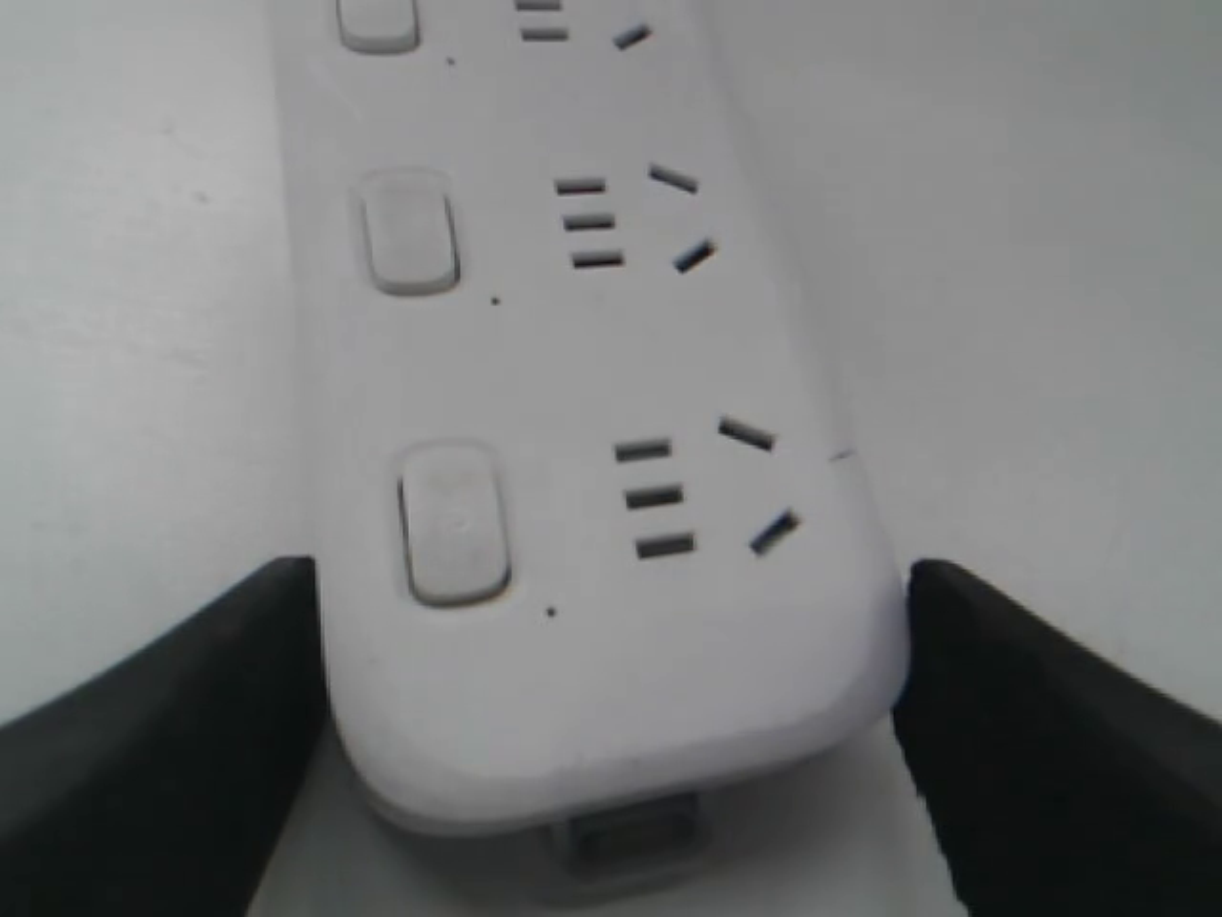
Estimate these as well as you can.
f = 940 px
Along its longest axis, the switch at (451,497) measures 20 millimeters.
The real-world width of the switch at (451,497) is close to 11 millimeters.
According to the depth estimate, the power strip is 110 millimeters from the camera.
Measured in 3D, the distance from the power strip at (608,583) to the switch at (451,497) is 21 millimeters.
